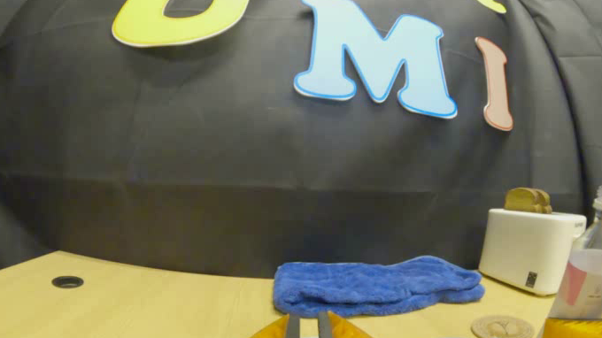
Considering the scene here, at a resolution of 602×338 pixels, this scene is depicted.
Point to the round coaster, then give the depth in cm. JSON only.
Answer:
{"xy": [503, 328], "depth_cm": 24.4}

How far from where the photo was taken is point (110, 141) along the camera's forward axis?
45.9 centimetres

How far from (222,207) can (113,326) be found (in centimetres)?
29.9

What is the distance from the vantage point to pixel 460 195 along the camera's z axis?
0.579 metres

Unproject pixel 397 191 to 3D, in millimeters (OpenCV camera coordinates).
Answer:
(197, 49, 548)

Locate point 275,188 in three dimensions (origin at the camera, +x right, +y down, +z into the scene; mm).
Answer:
(-45, 40, 503)

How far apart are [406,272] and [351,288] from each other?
0.513ft

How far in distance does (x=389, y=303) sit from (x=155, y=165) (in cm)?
47.6

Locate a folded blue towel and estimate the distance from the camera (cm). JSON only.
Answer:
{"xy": [376, 285], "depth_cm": 39.2}

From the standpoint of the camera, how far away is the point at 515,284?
0.395 meters

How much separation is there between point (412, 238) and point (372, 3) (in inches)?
26.15

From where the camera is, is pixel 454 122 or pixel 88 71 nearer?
pixel 88 71

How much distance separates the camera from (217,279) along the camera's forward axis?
0.459 meters

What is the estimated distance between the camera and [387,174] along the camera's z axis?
54.6 centimetres

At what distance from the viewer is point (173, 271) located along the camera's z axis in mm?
466

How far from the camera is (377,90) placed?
0.562 meters

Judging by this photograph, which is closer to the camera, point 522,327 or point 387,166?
point 522,327

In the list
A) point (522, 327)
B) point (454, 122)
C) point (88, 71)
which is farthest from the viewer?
point (454, 122)

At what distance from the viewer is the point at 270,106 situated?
0.517 meters
